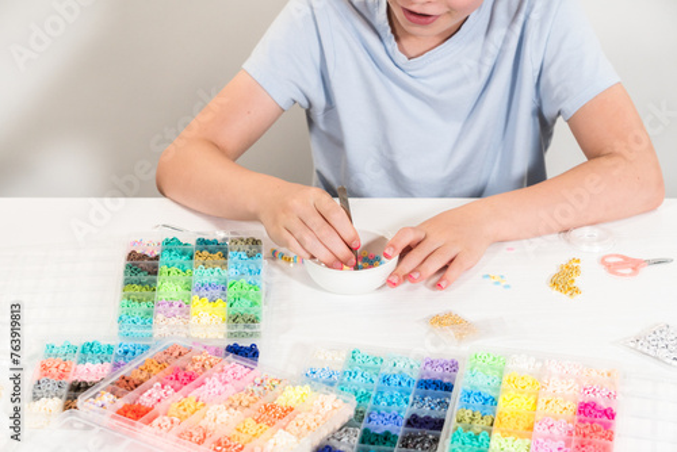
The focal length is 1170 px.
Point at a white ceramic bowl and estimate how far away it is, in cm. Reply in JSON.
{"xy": [355, 276], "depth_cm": 113.2}
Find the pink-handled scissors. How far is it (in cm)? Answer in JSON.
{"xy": [628, 264], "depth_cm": 118.4}
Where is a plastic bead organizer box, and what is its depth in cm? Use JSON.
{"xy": [192, 287], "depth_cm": 114.0}
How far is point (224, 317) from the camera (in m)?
1.10
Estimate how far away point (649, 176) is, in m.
1.29
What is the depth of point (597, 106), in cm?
132.2
